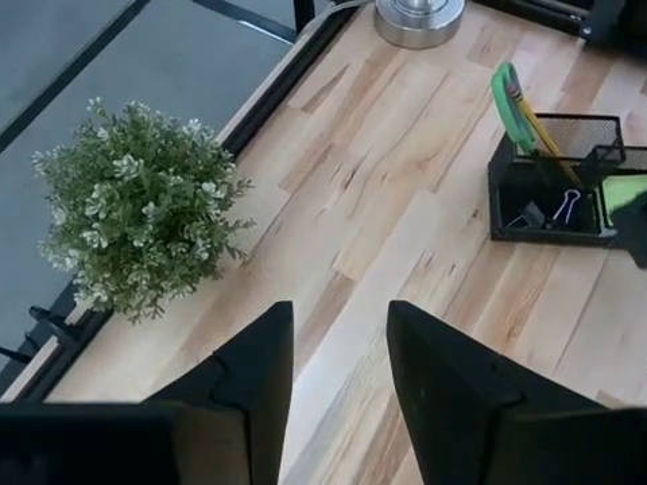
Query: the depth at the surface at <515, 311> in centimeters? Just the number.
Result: 48.4
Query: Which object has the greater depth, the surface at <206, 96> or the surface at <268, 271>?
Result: surface at <206, 96>
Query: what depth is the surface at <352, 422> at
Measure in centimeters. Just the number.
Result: 44.7
